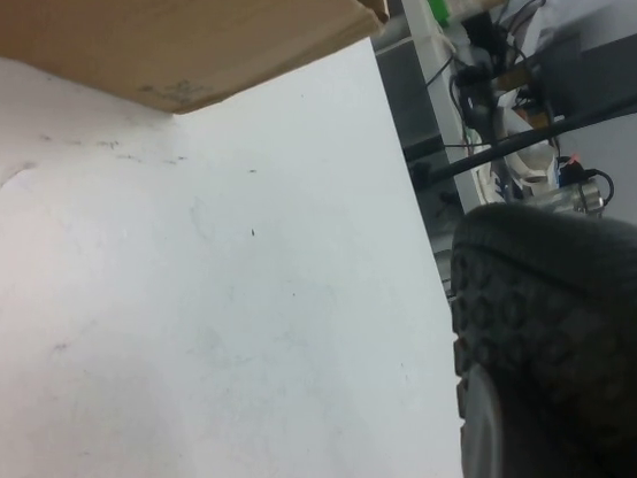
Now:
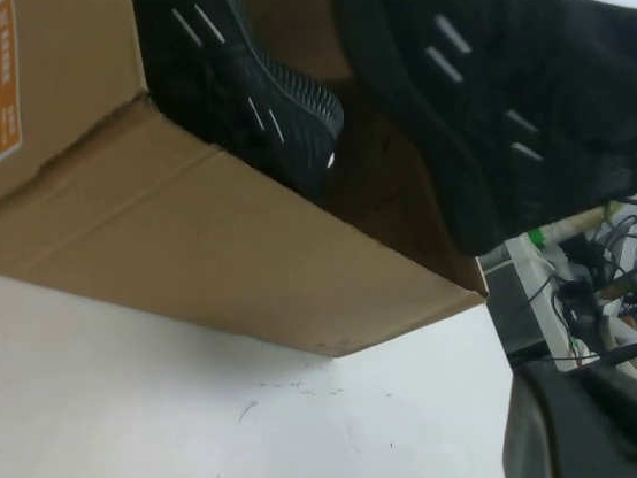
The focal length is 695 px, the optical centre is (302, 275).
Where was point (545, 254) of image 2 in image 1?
[447, 33]
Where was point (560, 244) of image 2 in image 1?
[464, 23]
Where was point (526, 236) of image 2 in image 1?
[428, 7]
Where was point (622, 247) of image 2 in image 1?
[526, 32]
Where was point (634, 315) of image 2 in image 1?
[527, 109]
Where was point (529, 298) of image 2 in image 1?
[426, 82]
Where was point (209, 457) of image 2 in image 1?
out of view
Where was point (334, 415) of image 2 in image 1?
[169, 191]
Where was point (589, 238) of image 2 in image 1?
[494, 20]
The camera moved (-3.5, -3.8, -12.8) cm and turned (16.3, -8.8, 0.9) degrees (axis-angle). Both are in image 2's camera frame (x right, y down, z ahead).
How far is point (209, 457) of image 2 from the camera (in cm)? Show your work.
In image 1: out of view, so can't triangulate
Depth ≈ 37.2 cm
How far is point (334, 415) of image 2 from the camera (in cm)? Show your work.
In image 1: (169, 191)
Lens distortion: small
Corrected for the turn = (169, 191) rotated by (-16.3, 8.8, -0.9) degrees = (278, 392)
Disparity in x = 278 - 334 = -56 px
Pixels from centre = 278 - 302 = -24 px
Depth = (focal length * move right - pixels from centre * move ahead) / disparity = (695 * (-3.5) - (-24) * (-12.8)) / (-56) = (-2432.5 - 307.2) / (-56) = -2739.7 / (-56) = 48.9 cm
